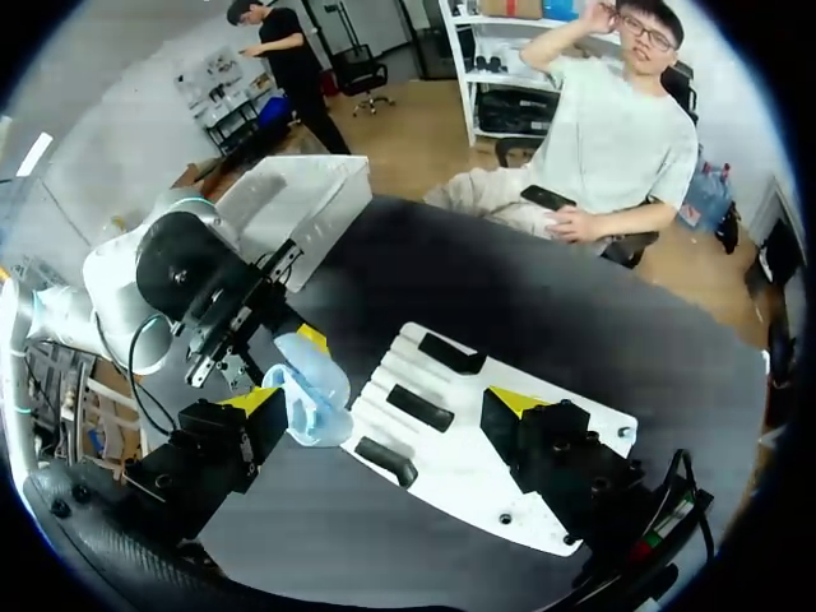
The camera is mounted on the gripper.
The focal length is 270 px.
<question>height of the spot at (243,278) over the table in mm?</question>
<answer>~176 mm</answer>
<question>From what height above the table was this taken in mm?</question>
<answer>~281 mm</answer>
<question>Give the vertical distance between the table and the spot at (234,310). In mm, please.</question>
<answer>~174 mm</answer>
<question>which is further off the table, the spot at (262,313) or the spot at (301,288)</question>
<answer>the spot at (262,313)</answer>
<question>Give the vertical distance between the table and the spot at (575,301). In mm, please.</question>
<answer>~0 mm</answer>
